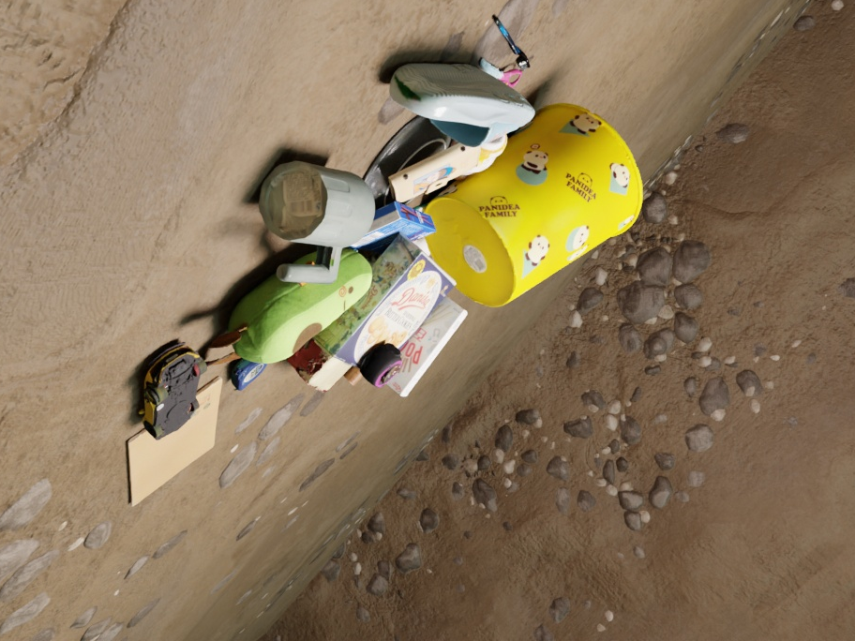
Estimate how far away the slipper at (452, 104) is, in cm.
96.7
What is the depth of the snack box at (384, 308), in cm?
117.8
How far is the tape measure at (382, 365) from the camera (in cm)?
117.6
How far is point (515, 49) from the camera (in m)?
1.061
